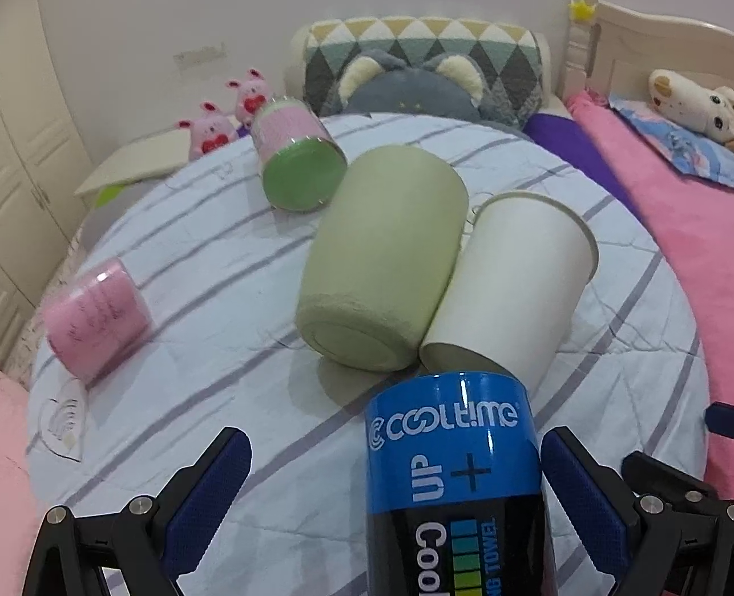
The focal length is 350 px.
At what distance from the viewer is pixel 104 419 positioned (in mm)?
167

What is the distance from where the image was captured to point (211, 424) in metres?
0.164

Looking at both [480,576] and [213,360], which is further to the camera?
[213,360]

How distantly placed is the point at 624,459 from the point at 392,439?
4.27 inches

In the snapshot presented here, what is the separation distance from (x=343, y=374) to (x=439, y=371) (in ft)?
0.177

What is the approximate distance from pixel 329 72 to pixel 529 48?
0.555 m

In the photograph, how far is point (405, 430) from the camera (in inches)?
3.95

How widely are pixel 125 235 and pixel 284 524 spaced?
0.313 m

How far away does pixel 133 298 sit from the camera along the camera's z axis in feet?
0.613

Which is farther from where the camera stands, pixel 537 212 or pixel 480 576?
pixel 537 212

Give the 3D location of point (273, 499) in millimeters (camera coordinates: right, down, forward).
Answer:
(-45, 90, 137)

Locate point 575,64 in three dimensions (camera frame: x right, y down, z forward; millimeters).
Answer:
(618, -750, 771)

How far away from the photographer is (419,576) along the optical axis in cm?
7.0

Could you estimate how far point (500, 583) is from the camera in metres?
0.063

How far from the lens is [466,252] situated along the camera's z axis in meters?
0.159

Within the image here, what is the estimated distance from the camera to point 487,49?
73.0cm

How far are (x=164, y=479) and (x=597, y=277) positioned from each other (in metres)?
0.289

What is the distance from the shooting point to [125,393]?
0.585ft

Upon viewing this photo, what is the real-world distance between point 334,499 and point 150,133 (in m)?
1.749

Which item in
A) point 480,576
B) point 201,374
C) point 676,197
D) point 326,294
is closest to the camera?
point 480,576

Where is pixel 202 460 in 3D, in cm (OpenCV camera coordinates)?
(-4.8, 4.5, 8.4)

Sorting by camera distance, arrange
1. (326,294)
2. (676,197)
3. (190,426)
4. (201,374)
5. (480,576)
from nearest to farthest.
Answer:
(480,576) < (326,294) < (190,426) < (201,374) < (676,197)

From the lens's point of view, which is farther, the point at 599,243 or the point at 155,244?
the point at 155,244
